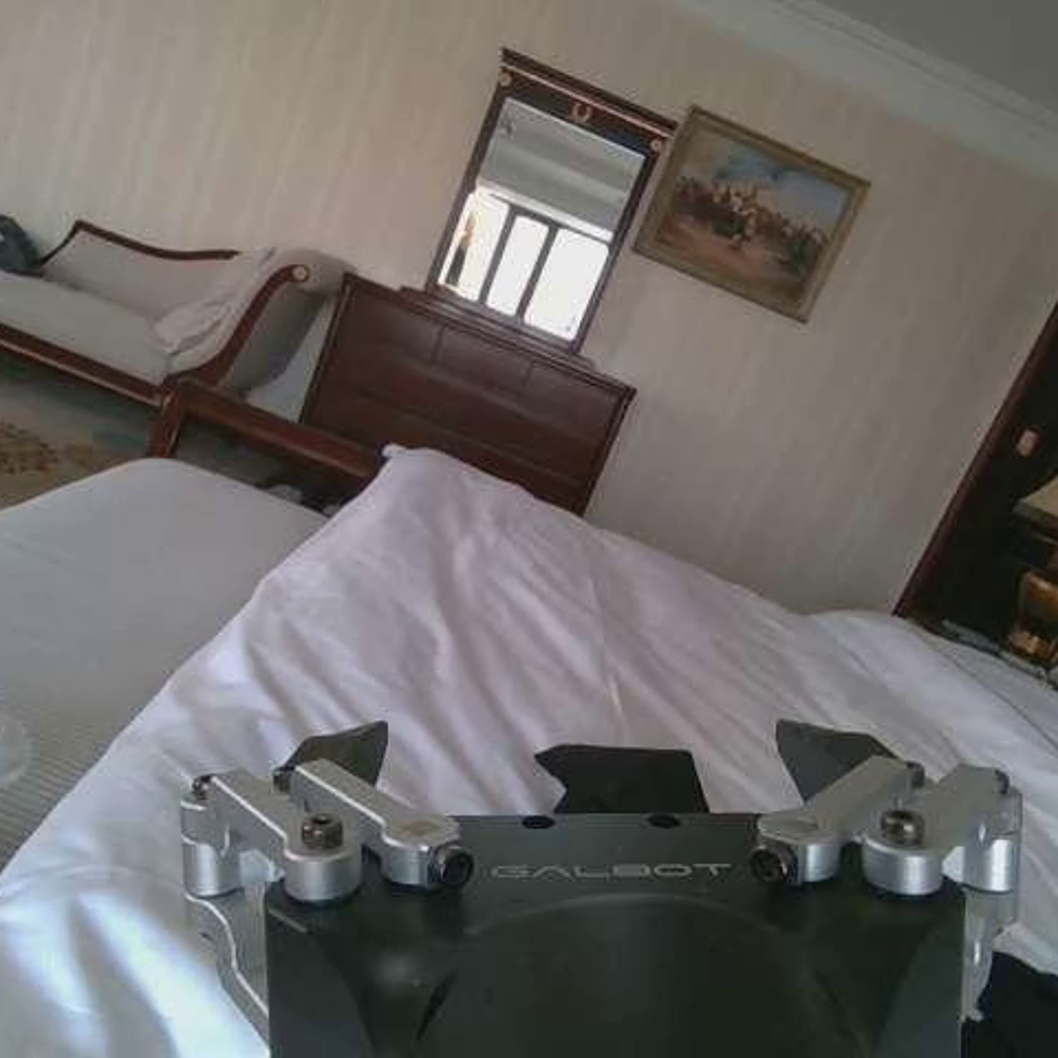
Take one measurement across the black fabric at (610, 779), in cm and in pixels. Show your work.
Actual size ~ 11.8 cm
Opposite edges: (558, 779), (697, 779)
Apparent size = 697 - 558 = 139 px
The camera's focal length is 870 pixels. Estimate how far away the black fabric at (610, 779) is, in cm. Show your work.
Depth = focal length * actual size / apparent size = 870 * 11.8 / 139 = 73.9 cm
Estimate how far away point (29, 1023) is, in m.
0.358
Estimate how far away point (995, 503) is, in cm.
366.6
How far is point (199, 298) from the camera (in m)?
3.476
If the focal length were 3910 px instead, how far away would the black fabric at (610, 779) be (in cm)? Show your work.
Depth = focal length * actual size / apparent size = 3910 * 11.8 / 139 = 331.9 cm
